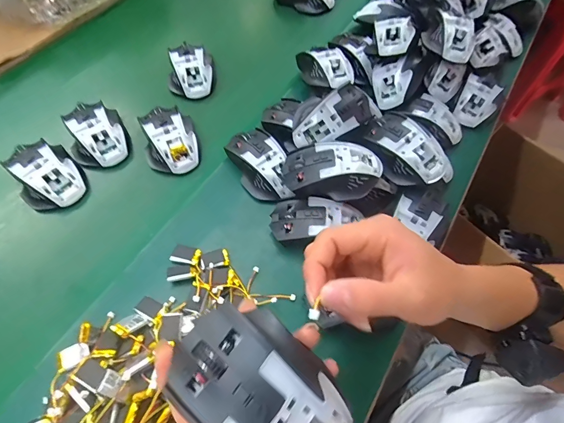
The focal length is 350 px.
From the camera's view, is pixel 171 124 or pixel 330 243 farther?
pixel 171 124

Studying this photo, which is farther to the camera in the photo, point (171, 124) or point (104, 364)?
point (171, 124)

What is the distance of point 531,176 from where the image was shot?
1.092 meters

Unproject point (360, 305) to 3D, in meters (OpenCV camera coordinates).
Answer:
(0.047, 0.056, 0.211)

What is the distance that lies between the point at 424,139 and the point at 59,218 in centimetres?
45.9

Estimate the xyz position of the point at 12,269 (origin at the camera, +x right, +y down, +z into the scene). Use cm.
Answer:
(-31.0, 6.7, 40.4)

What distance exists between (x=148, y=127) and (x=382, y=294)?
390mm

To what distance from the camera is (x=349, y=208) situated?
426 millimetres

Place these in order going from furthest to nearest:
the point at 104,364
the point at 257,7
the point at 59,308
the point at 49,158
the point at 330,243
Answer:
the point at 257,7 → the point at 49,158 → the point at 59,308 → the point at 104,364 → the point at 330,243

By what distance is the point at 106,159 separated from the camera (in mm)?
475

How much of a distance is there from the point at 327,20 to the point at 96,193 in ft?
2.265

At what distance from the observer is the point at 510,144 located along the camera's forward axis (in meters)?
1.049

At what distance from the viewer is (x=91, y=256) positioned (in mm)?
420

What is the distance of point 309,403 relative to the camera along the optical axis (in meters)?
0.190

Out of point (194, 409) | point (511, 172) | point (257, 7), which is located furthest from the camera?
point (257, 7)

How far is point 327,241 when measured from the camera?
22.7 cm

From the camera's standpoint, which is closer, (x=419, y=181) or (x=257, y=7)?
(x=419, y=181)

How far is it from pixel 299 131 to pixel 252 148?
2.52 inches

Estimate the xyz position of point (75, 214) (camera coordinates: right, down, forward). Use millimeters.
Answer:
(-259, 3, 441)

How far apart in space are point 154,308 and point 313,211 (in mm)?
204

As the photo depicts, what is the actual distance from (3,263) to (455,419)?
21.08 inches

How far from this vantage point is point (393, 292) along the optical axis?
0.213 meters

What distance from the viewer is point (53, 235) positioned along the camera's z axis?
0.424 meters
